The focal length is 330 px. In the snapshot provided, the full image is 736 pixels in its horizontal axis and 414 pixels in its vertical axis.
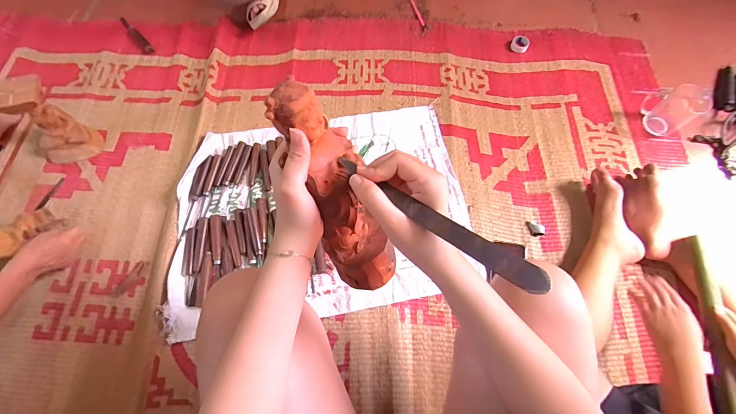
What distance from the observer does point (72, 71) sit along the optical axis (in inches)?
35.77

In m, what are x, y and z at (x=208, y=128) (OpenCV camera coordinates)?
(-0.408, -0.201, 0.836)

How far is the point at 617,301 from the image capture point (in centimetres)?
69.2

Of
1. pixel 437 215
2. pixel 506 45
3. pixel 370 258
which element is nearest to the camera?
pixel 437 215

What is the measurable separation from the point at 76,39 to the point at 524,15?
1.307 metres

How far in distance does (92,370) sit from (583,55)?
138.0 centimetres

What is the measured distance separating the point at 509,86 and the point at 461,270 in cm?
74.9

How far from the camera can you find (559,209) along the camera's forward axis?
0.755m

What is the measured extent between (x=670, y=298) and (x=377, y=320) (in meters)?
0.529

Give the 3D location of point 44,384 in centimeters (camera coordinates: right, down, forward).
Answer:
(-62.9, 34.5, 63.4)

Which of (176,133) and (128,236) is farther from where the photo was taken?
(176,133)

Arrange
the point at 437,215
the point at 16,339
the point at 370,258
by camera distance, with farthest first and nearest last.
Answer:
the point at 16,339
the point at 370,258
the point at 437,215

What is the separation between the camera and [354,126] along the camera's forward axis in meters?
0.837

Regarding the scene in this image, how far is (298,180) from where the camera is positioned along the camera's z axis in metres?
0.285

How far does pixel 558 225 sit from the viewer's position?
0.747m

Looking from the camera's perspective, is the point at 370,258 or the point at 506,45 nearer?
the point at 370,258

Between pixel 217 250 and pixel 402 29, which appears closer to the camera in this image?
pixel 217 250

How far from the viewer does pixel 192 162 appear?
2.502ft

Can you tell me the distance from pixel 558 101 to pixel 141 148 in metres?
1.075

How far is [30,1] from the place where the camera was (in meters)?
1.003

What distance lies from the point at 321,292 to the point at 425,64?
67.2 cm

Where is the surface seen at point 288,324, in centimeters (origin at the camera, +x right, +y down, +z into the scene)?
(-8.0, 11.8, 32.8)

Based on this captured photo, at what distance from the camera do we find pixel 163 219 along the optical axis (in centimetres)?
76.0
